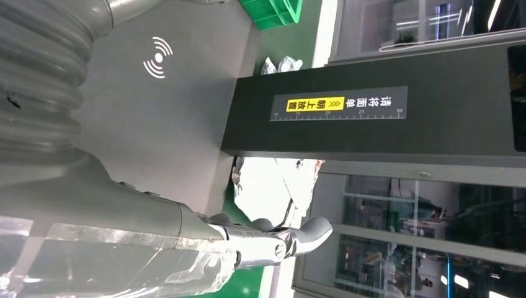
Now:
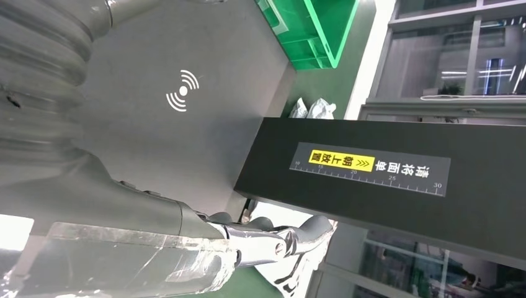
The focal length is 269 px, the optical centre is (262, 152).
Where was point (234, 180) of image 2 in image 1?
[220, 140]
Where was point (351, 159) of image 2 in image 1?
[324, 102]
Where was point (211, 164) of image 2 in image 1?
[196, 127]
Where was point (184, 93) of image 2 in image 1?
[160, 60]
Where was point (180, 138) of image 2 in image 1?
[164, 104]
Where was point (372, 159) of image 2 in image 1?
[342, 98]
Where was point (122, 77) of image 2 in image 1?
[98, 48]
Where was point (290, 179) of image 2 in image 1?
[272, 130]
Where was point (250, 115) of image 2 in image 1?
[224, 77]
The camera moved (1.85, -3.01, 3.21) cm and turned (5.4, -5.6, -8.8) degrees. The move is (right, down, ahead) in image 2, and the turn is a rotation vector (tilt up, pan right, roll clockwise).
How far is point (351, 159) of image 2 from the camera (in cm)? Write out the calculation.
Match in image 1: (324, 102)
Lens distortion: small
With the camera's turn undone = (324, 102) rotated by (-5.4, 5.6, 8.8) degrees = (357, 139)
Parallax in y = 139 - 159 = -20 px
Pixels from centre = 139 - 152 = -13 px
Depth = (focal length * move down - pixels from centre * move ahead) / parallax = (269 * (-3.01) - (-13) * 3.21) / (-20) = (-809.69 - (-41.73)) / (-20) = -767.96 / (-20) = 38.4 cm
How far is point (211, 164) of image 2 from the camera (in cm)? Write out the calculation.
Match in image 1: (196, 127)
Lens distortion: small
With the camera's turn undone = (196, 127) rotated by (-5.4, 5.6, 8.8) degrees = (226, 145)
Parallax in y = 145 - 164 = -19 px
Pixels from centre = 145 - 152 = -7 px
Depth = (focal length * move down - pixels from centre * move ahead) / parallax = (269 * (-3.01) - (-7) * 3.21) / (-19) = (-809.69 - (-22.47)) / (-19) = -787.22 / (-19) = 41.4 cm
